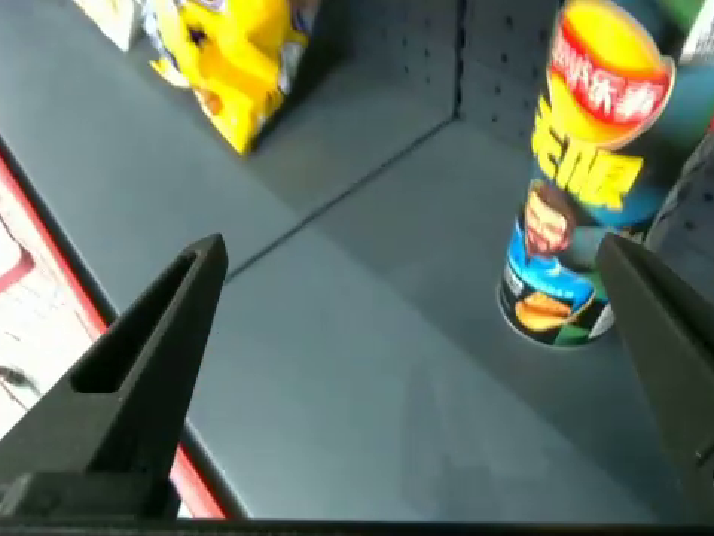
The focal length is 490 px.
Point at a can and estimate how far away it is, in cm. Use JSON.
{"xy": [646, 60], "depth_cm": 13.5}
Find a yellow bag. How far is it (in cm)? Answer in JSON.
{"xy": [229, 42], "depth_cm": 35.5}
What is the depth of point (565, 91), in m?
0.160
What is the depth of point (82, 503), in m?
0.061
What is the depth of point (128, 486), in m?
0.063
